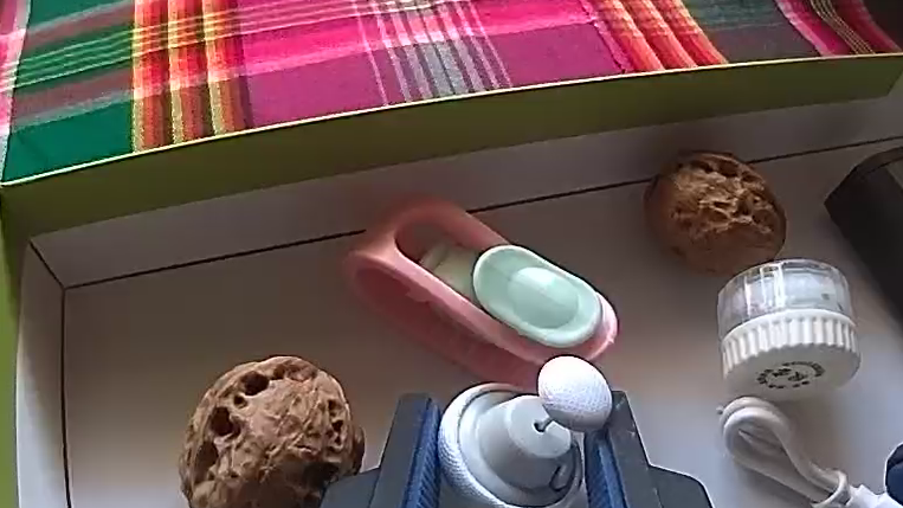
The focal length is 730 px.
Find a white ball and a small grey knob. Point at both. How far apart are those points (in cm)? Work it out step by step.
White ball: pixel (575, 391), depth ≈ 10.4 cm
Small grey knob: pixel (504, 456), depth ≈ 10.6 cm
Offset across the image ≈ 1.5 cm
Depth offset = 10.6 − 10.4 = 0.2 cm
Distance = √(offset across the image² + depth offset²) = √(1.5² + 0.2²) = 1.5 cm
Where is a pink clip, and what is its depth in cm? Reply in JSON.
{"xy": [487, 296], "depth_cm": 12.0}
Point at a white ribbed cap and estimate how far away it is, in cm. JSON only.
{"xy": [788, 332], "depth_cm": 12.1}
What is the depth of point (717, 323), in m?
0.15
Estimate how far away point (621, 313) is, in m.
0.15
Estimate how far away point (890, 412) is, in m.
0.14
